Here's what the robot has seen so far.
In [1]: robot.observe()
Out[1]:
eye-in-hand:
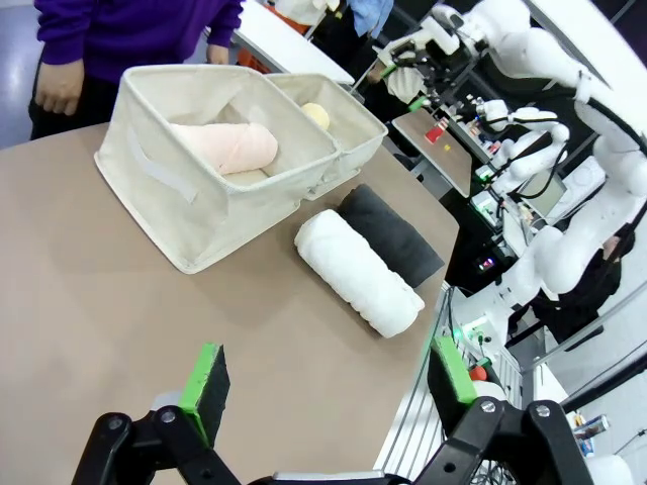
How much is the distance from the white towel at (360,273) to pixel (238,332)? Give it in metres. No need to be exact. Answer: 0.19
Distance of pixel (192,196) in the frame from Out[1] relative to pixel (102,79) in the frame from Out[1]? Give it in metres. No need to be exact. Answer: 0.42
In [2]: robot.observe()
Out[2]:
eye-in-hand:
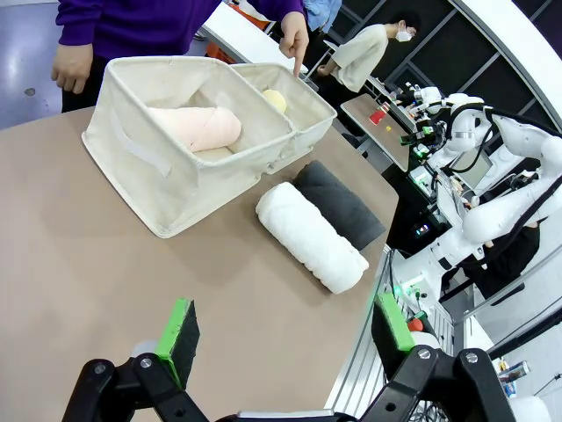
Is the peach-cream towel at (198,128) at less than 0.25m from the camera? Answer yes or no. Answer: No.
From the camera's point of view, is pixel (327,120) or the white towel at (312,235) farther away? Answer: pixel (327,120)
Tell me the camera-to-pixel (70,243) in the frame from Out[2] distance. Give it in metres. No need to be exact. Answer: 0.32
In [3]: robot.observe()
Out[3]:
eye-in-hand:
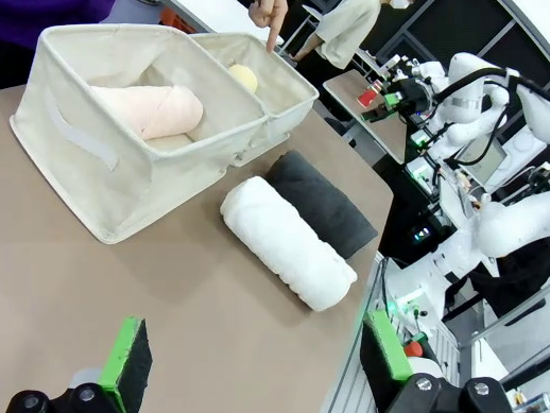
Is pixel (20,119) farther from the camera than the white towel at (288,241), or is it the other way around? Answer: white towel at (288,241)
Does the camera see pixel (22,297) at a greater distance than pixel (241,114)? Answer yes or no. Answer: No.
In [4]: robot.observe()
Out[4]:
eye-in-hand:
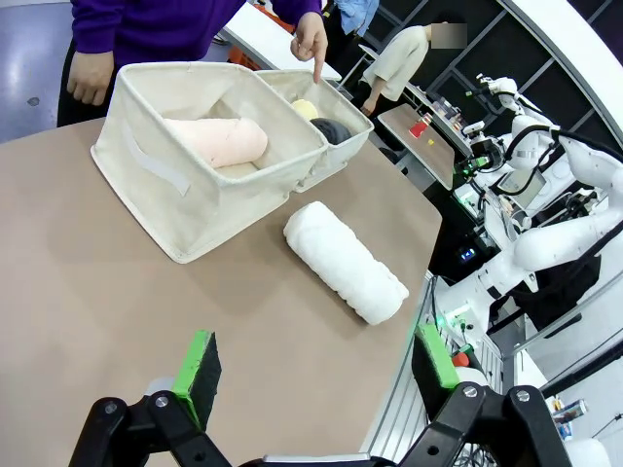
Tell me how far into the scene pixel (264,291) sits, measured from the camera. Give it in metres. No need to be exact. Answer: 0.46
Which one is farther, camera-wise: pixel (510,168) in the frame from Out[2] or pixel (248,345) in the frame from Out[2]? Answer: pixel (510,168) in the frame from Out[2]
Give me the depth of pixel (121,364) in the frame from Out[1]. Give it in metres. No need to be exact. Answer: 0.30
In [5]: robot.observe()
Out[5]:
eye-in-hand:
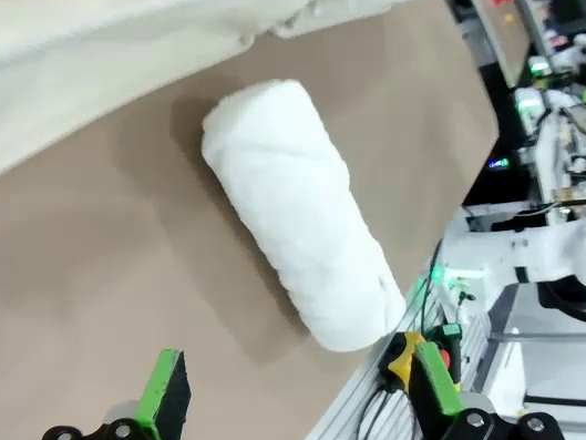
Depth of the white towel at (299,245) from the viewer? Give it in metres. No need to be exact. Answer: 0.27
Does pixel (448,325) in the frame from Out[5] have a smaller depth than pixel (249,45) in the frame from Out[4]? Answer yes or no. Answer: Yes.
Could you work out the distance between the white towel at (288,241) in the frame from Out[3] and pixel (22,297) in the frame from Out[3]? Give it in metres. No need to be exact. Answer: 0.33
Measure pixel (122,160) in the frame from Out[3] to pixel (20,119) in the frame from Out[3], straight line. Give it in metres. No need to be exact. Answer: 0.17
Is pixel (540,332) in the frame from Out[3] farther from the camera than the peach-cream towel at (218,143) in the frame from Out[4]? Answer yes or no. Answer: Yes.
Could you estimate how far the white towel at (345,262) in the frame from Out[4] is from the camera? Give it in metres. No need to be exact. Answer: 0.51
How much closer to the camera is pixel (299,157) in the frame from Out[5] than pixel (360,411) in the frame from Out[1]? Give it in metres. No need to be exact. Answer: 0.18
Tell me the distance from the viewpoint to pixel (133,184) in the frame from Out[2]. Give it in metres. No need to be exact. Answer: 0.40
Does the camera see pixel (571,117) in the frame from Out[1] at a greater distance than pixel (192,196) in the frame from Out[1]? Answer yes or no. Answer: Yes.
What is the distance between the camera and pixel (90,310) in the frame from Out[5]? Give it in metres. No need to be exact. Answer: 0.22
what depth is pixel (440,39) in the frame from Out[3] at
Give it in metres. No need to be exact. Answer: 3.91
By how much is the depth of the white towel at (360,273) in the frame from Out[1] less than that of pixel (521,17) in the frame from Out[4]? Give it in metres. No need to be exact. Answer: 2.62
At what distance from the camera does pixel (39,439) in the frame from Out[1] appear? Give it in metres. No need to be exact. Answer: 0.20
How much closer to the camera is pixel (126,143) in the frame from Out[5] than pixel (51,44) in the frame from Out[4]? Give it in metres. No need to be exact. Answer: 1.21
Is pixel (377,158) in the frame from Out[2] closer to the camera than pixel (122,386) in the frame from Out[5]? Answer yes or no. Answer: No.
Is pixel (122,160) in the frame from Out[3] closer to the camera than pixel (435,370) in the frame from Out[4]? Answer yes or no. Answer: No.
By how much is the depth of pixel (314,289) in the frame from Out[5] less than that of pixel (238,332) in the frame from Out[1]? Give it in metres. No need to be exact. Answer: 0.12
